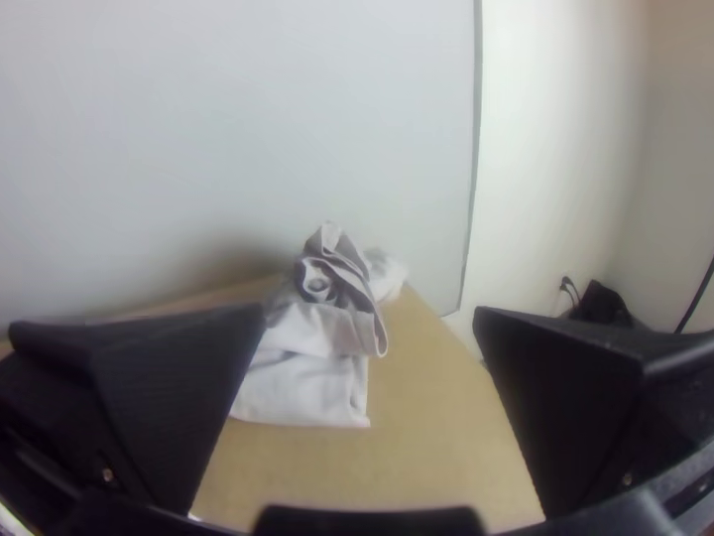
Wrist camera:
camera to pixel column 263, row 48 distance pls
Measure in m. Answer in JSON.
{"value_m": 0.448}
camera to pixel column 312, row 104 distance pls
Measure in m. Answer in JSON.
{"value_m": 0.533}
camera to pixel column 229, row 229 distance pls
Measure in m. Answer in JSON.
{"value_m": 0.598}
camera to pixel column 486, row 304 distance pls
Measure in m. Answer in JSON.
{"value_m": 1.033}
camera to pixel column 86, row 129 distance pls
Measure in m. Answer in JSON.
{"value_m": 0.396}
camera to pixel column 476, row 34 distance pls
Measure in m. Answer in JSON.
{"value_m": 0.549}
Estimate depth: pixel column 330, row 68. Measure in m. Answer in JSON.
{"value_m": 0.507}
